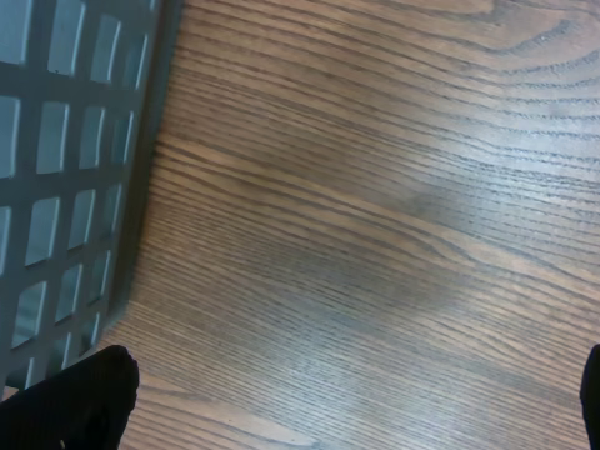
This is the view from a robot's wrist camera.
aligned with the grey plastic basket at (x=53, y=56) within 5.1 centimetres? nope
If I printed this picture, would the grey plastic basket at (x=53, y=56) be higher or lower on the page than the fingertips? higher
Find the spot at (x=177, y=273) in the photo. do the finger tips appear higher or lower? lower
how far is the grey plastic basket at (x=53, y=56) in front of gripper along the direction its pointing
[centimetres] roughly 8.5 centimetres
